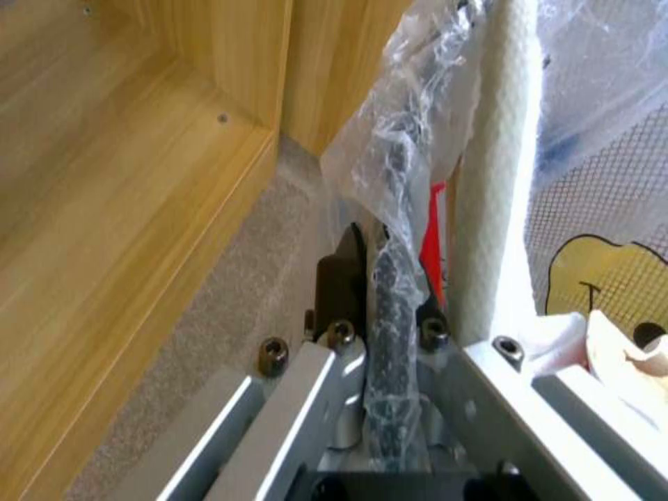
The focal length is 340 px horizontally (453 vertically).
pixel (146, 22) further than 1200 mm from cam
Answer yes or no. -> no
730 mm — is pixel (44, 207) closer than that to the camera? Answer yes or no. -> yes
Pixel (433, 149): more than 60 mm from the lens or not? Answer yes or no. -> yes
